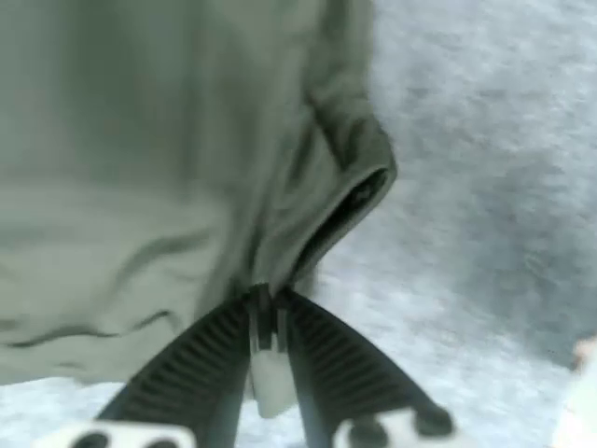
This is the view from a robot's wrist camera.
(1) Say the depth of the surface at 432,430. Measure in meters.
Solution: ~0.074 meters
(2) Please tell me whether the surface at 36,300 or the surface at 355,145 is farther from the camera.
Solution: the surface at 36,300
(3) Please tell me the depth of the surface at 440,21 as seen from the camera. Measure in meters.
Solution: ~0.140 meters
(4) Estimate the distance that separates the surface at 36,300 and the surface at 355,145. Measure in meters.
Solution: ~0.137 meters
(5) What's the camera's distance to the surface at 256,110 in meters?
Solution: ~0.145 meters
